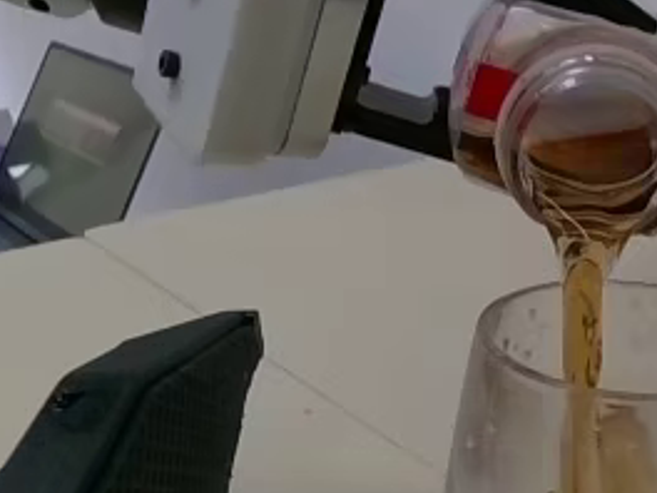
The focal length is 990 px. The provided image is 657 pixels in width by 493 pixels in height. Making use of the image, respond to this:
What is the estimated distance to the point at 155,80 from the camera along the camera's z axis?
205 millimetres

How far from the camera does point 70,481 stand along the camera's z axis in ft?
0.226

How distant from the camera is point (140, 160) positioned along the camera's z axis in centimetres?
82.0

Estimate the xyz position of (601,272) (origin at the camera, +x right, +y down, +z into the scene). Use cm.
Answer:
(5.8, 0.6, 20.3)

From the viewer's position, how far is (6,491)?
7.0 cm

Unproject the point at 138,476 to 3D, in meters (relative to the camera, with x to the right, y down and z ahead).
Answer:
(-0.014, 0.017, 0.074)

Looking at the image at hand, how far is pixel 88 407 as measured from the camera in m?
0.076

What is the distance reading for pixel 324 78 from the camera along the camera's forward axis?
0.192 meters

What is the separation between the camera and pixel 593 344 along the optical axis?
0.207 meters

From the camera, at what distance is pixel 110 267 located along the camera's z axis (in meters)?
0.699

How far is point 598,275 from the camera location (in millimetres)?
203

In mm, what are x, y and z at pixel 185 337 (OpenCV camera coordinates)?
(-13, 8, 92)
